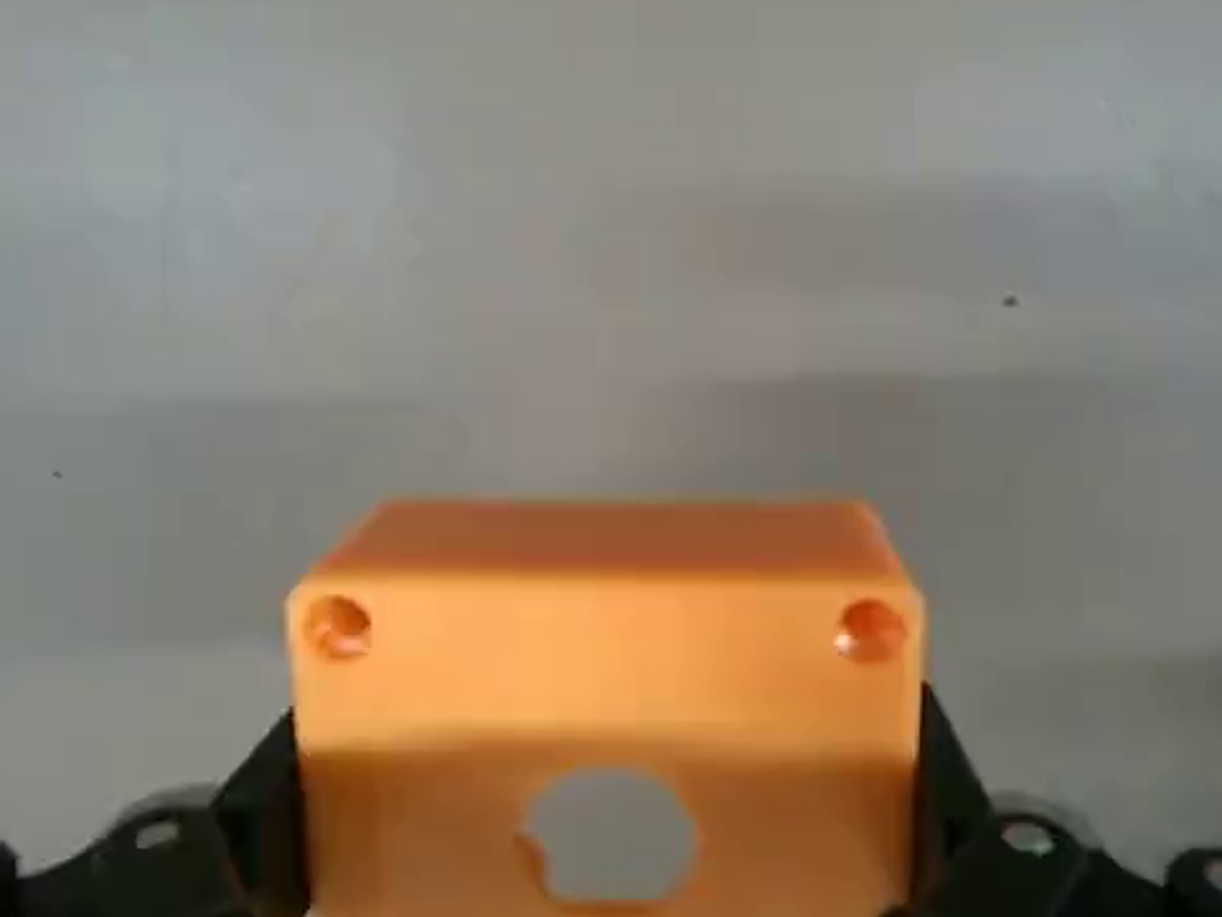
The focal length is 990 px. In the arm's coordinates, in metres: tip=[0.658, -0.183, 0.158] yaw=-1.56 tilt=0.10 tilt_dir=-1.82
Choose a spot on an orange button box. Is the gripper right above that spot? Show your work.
Orange button box: pixel (611, 715)
Where the gripper would land: (614, 469)
Error right in the image ≈ -0.003 m
Error up in the image ≈ 0.017 m (as if seen from straight overhead; perspective puts the point's pixel below the landing spot)
Image right, in the arm's axes = (cos(yaw), sin(yaw)) = (cos(-1.56), sin(-1.56)) = (0.011, -1.000)
Image up, in the arm's axes = (-sin(yaw), cos(yaw)) = (1.000, 0.011)
Move = error right * image right + error up * image up = -0.003 * (0.011, -1.000) + 0.017 * (1.000, 0.011) = (0.017, 0.003) m
Target = tip + move = (0.658, -0.183) + (0.017, 0.003) = (0.675, -0.180) m
Length of the move = sqrt(0.017^2 + 0.003^2) = 0.017 m
Lined up (within 0.02 m)? 0.017 < 0.02, so yes
